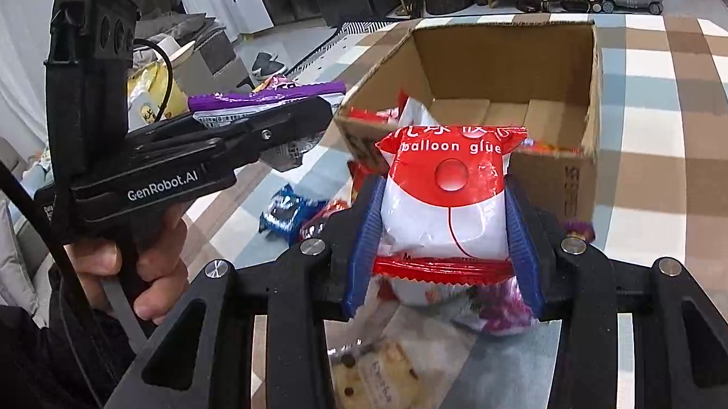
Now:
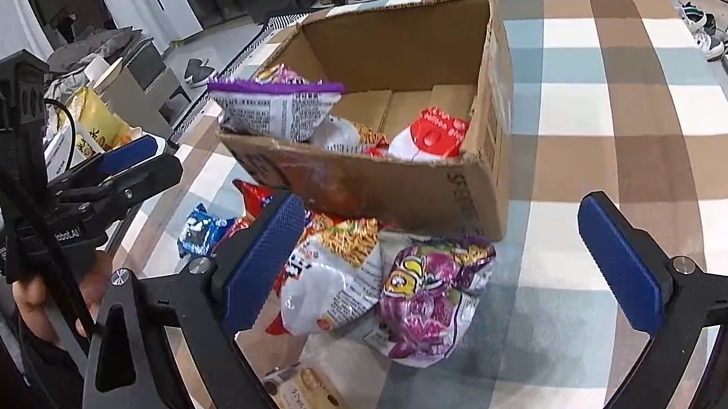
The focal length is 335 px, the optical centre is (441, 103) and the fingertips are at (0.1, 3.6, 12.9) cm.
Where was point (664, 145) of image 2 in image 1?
[726, 168]
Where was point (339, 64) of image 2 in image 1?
[443, 71]
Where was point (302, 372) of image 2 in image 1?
[386, 346]
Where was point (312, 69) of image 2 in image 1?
[416, 73]
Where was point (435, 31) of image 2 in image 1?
[540, 49]
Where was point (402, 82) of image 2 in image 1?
[501, 93]
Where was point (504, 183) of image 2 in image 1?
[595, 186]
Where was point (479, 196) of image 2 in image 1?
[584, 191]
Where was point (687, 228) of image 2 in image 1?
out of view
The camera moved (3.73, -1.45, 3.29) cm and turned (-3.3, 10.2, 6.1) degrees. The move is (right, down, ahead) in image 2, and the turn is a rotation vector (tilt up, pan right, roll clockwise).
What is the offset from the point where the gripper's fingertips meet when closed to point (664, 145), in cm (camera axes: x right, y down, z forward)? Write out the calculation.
Match in image 1: (726, 168)
Lens distortion: too large to triangulate
Estimated depth ≈ 22.7 cm
Right of the camera ≈ 18.1 cm
Down from the camera ≈ 3.4 cm
From the fingertips = (right, down, depth) - fingertips = (18.1, 3.4, 22.7) - (0.1, 3.6, 12.9) = (18.0, -0.2, 9.8) cm
Between the fingers? no
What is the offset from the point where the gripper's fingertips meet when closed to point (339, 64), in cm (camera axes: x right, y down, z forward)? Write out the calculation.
Match in image 1: (443, 71)
Lens distortion: too large to triangulate
Estimated depth ≈ 33.6 cm
Right of the camera ≈ -10.7 cm
Down from the camera ≈ -4.1 cm
From the fingertips = (right, down, depth) - fingertips = (-10.7, -4.1, 33.6) - (0.1, 3.6, 12.9) = (-10.8, -7.7, 20.7) cm
Between the fingers? no
